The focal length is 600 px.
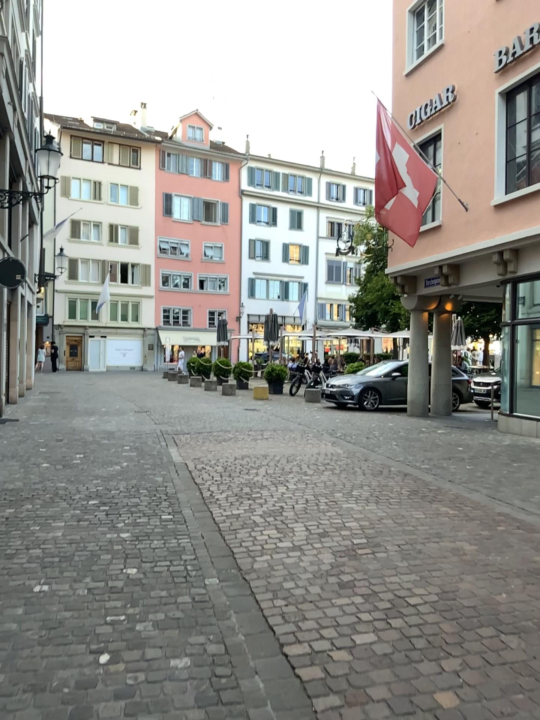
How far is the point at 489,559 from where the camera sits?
408 cm

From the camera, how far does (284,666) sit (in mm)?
2703

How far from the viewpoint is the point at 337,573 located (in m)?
3.83

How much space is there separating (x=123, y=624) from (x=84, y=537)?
1.45m

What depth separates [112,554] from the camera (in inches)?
164

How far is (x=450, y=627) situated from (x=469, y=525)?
6.27 ft

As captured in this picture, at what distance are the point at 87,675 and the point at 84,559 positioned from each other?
149 cm

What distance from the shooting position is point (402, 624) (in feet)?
10.2

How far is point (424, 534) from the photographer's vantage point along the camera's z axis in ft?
15.1

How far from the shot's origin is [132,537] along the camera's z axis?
14.8 ft

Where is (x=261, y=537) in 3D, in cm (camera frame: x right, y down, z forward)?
(-6, 141, 457)

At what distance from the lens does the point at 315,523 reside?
4879 millimetres

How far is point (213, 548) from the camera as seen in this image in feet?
14.3

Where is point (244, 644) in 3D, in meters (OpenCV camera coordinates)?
(-0.12, 1.42, 2.92)

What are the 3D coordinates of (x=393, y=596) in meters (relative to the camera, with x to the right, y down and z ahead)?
(0.72, 1.40, 3.46)
